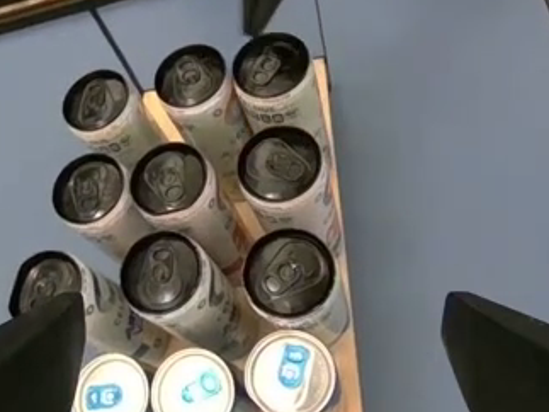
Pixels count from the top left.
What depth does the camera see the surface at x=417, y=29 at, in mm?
Approximately 624 mm.
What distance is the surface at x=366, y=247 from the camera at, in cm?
Approximately 52.9 cm.
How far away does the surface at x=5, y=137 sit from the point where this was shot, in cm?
Approximately 67.1 cm.
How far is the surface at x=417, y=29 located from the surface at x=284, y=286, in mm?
Approximately 416 mm.
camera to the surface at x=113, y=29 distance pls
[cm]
Approximately 71.6 cm.
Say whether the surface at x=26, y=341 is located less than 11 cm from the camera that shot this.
Yes.
